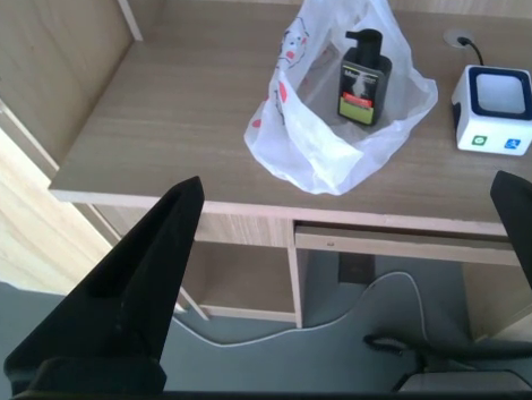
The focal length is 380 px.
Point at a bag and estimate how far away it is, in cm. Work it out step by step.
Pixel: (300, 139)
Edges: (279, 55), (410, 133)
Size in pixels = √((410 - 279)² + (133 - 55)²) = 152 px
Real size ≈ 18.6 cm
Distance = focal length · real size / size in pixels = 380 · 18.6 / 152 = 46.5 cm
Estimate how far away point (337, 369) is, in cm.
101.4
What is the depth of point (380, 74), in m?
0.474
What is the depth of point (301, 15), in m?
0.482
